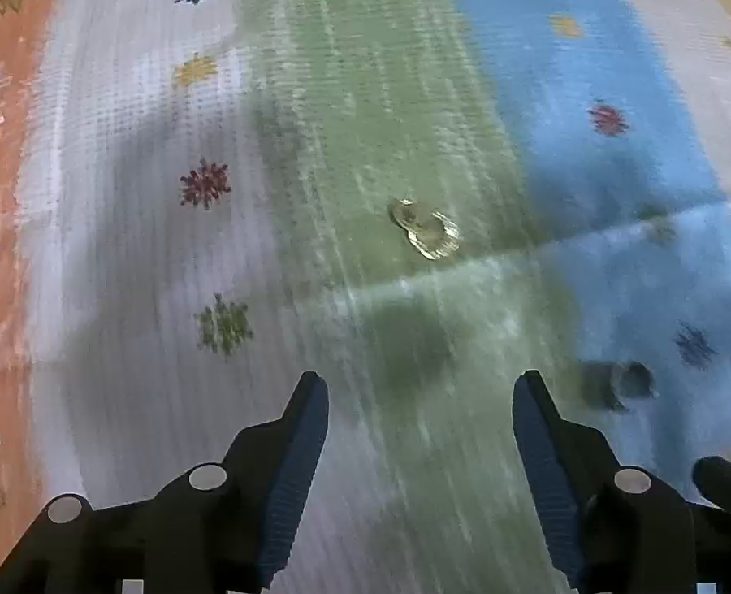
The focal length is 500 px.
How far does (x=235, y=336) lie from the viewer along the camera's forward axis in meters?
0.179

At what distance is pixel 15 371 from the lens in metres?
0.167

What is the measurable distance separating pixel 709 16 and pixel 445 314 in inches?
11.73

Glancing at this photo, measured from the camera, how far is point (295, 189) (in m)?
0.195

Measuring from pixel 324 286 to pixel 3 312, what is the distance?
14.1 centimetres

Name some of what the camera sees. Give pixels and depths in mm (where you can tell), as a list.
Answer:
- gold rings [426,225]
- darker silver ring [619,381]
- striped mat [85,150]: 194 mm

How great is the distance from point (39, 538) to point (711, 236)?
272 mm

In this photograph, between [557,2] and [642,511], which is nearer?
[642,511]

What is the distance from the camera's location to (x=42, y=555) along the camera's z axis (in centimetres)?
6.0

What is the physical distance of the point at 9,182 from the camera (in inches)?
7.37

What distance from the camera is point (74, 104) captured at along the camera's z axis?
0.654 ft

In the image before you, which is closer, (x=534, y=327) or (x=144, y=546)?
(x=144, y=546)

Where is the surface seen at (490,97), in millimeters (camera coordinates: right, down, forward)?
(57, -92, 212)

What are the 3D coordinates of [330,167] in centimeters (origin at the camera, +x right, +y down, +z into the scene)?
(-1.5, -5.2, 19.9)

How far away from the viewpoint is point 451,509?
6.62 inches

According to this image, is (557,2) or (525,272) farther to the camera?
(557,2)

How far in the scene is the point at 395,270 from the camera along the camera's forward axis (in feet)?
0.620

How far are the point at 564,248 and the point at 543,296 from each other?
0.078 feet
